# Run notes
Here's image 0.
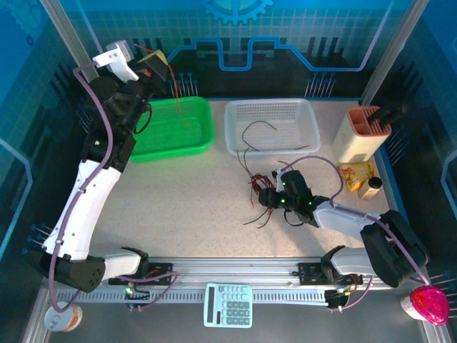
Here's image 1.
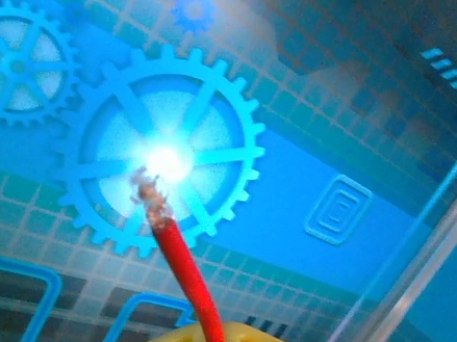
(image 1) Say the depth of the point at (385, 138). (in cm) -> 68.1cm or so.
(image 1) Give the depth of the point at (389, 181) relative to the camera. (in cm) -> About 72.6cm from the camera.
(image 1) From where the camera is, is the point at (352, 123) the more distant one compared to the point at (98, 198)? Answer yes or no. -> yes
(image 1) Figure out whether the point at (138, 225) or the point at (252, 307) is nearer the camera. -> The point at (138, 225), I think.
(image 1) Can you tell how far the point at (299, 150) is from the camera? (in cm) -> 61.6cm.
